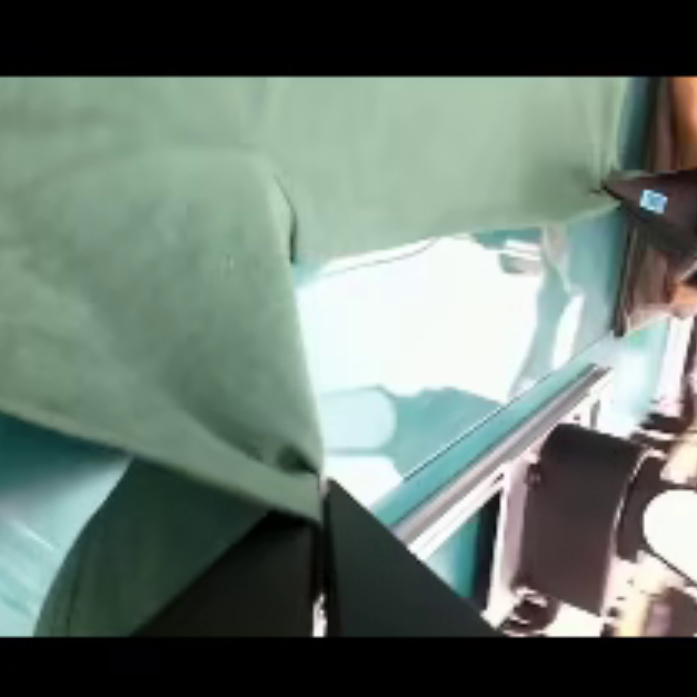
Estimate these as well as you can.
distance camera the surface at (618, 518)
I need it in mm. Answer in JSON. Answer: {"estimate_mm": 599}
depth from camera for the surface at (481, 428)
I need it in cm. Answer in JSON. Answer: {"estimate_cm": 54.0}
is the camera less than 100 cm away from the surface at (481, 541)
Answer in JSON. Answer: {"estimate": true}
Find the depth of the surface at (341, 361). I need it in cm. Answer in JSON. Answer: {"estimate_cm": 38.0}
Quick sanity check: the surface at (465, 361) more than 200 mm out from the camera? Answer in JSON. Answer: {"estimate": true}
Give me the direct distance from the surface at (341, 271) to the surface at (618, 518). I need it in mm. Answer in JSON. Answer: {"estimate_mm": 353}
